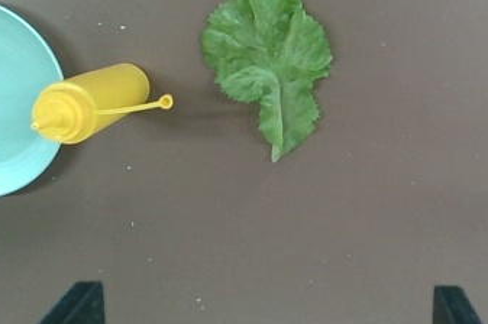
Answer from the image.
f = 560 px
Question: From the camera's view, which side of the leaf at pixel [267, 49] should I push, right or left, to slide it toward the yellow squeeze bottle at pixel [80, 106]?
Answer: right

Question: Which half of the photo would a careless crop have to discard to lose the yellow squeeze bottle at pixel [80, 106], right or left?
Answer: left

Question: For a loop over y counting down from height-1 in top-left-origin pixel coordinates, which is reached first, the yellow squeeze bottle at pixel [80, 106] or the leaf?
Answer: the yellow squeeze bottle

